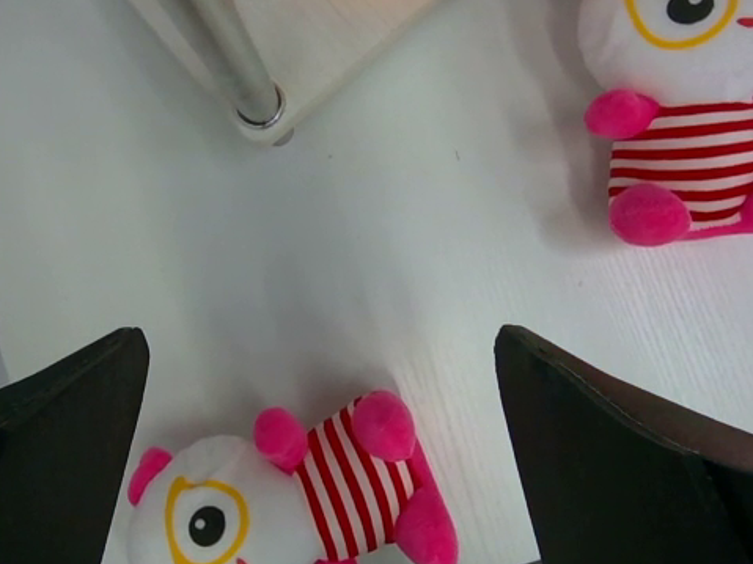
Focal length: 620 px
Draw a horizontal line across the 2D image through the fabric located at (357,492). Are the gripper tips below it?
no
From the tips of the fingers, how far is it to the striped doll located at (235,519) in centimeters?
22.7
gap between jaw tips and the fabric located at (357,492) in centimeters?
23.2
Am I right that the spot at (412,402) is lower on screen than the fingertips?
yes
